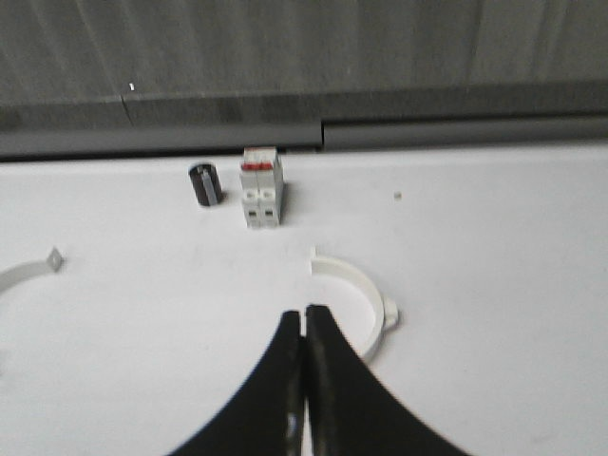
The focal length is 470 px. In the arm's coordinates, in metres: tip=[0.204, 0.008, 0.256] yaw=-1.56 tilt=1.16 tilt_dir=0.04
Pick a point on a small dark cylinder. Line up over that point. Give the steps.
Small dark cylinder: pixel (203, 175)
Going straight down, the gripper lands: below the picture
Offset right in the picture ~ -0.127 m
Offset up in the picture ~ 0.331 m
Picture right, in the arm's axes = (cos(yaw), sin(yaw)) = (cos(-1.56), sin(-1.56)) = (0.011, -1.000)
Picture up, in the arm's axes = (-sin(yaw), cos(yaw)) = (1.000, 0.011)
Move = offset right * picture right + offset up * picture up = -0.127 * (0.011, -1.000) + 0.331 * (1.000, 0.011) = (0.330, 0.131) m
Target = tip + move = (0.204, 0.008) + (0.330, 0.131) = (0.534, 0.139) m
Length of the move = sqrt(0.330**2 + 0.131**2) = 0.355 m
Already lined up (within 0.02 m)? 0.355 >= 0.02, so no
